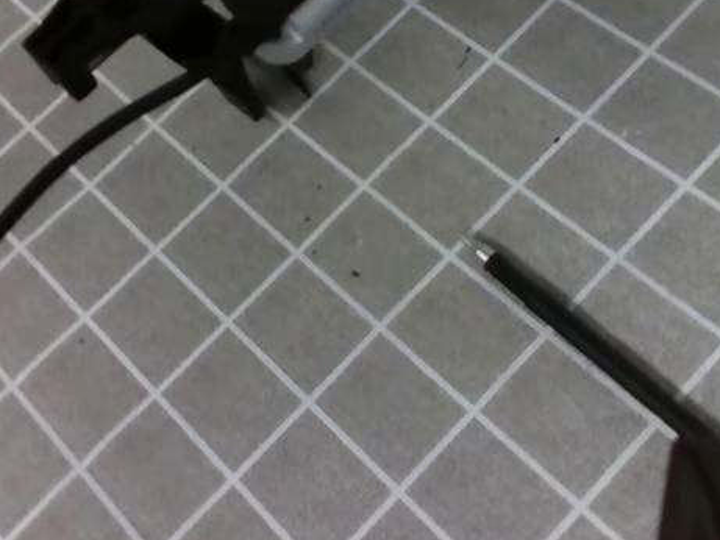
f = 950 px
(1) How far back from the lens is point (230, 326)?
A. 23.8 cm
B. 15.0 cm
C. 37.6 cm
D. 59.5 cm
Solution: C.
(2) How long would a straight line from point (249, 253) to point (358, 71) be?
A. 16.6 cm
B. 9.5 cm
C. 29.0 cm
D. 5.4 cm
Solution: B.
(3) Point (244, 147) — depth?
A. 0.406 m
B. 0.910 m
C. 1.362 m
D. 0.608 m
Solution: A.
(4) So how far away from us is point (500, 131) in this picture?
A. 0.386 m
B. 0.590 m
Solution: A.
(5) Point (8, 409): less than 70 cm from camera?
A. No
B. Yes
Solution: B.
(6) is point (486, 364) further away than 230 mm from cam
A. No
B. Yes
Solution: B.
